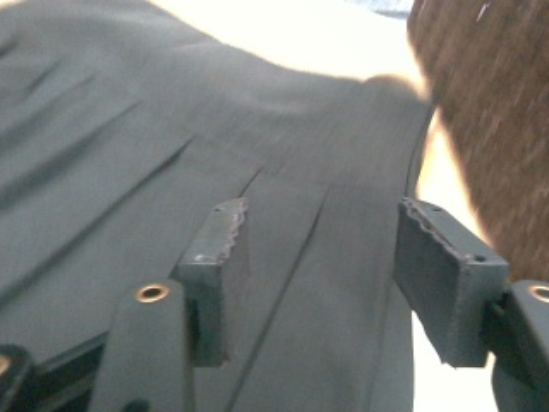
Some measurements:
**Could you estimate how much farther the pleats at (102, 129) is from the camera than point (271, 212)?**
1.7 inches

**How far back from the lens is point (54, 165)?**
11.1 inches

**Of point (301, 352) and point (84, 260), which has the smaller depth?**
Point (301, 352)

**Let me know the depth of point (295, 201).**
10.2 inches

**What distance is point (150, 91) from the camera at?**
12.6 inches

